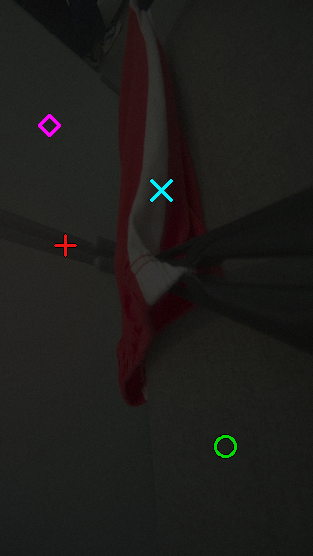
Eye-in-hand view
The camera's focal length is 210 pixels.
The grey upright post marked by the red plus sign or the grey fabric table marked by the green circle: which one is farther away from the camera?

The grey upright post.

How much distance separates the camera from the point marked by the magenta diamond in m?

About 0.542 metres.

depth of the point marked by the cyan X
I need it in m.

About 0.118 metres.

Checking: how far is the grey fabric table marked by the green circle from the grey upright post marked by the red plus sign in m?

About 0.444 metres.

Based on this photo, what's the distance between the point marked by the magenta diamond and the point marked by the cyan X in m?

About 0.614 metres.

